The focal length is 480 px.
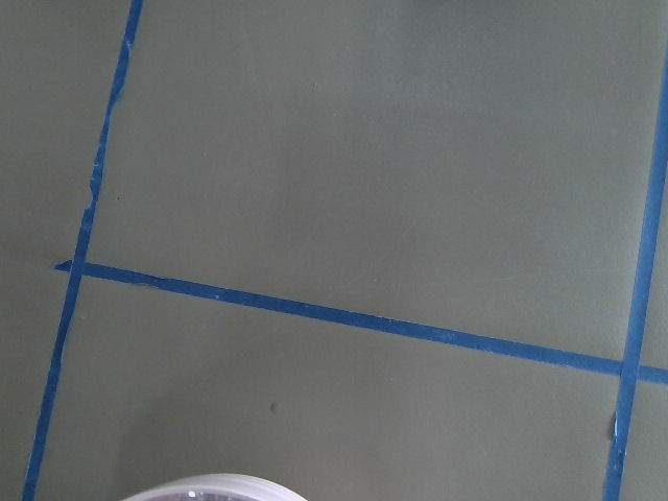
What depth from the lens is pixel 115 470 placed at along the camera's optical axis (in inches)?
13.92

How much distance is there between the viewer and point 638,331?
1.060 ft

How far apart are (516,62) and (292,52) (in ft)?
0.537

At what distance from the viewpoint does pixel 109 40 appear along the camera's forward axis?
38.3 cm

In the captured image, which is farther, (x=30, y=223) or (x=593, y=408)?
(x=30, y=223)

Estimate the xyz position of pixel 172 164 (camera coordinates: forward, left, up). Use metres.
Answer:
(0.369, 0.124, 0.065)

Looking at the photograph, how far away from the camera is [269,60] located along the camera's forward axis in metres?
0.367

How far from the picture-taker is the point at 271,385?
0.346 m

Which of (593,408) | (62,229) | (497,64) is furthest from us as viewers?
(62,229)

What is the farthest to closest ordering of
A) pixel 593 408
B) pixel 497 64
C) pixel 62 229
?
pixel 62 229, pixel 497 64, pixel 593 408

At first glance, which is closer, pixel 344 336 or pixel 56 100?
pixel 344 336

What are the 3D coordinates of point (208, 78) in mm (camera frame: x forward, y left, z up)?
(371, 98, 131)

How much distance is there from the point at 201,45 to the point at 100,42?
0.278 ft

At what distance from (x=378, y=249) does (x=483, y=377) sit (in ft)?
0.373

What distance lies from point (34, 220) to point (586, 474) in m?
0.440

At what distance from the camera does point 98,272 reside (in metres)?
0.368

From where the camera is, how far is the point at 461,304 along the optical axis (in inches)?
13.26

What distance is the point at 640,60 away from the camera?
0.337 m

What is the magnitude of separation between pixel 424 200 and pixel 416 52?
0.362 ft

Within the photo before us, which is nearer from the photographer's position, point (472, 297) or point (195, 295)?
point (472, 297)

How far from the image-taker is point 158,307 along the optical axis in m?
0.361

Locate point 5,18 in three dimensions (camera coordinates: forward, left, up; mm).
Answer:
(396, 272, 191)

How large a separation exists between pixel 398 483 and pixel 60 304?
283 millimetres
